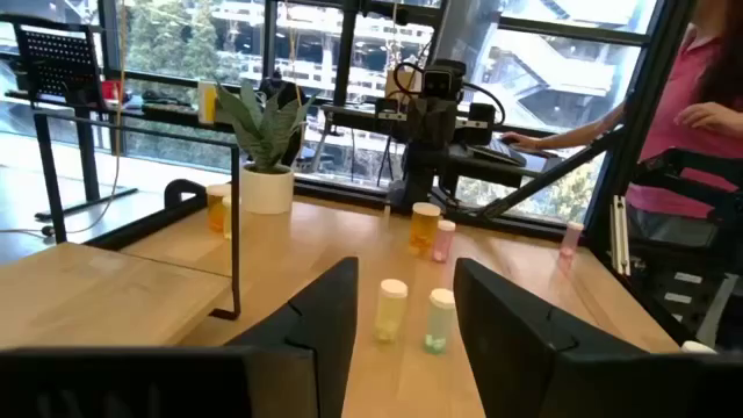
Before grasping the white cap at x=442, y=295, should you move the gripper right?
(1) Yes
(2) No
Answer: 1
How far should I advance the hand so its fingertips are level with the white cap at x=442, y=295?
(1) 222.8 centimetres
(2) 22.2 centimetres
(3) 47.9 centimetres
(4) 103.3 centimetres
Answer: 2
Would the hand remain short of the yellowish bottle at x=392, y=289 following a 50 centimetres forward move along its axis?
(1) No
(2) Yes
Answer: 1
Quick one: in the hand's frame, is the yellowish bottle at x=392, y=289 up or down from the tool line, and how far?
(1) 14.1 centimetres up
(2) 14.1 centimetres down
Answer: 2
